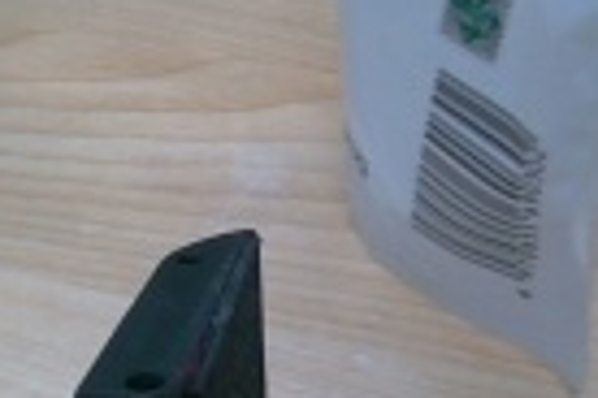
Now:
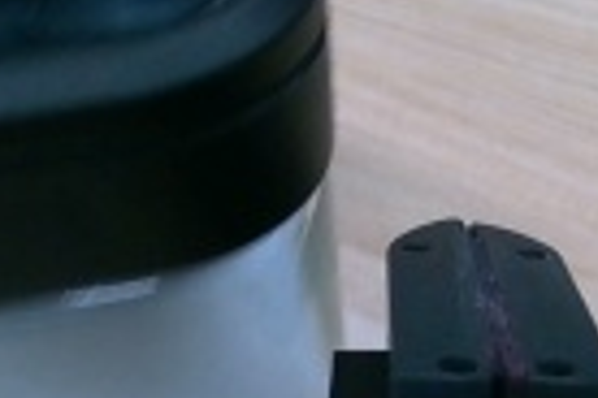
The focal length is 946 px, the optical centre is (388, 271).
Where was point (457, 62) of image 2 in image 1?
out of view
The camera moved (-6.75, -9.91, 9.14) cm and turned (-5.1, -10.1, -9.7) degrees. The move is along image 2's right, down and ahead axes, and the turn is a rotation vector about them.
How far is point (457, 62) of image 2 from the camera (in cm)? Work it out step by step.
In image 1: out of view, so can't triangulate
Depth by eye ≈ 21.0 cm
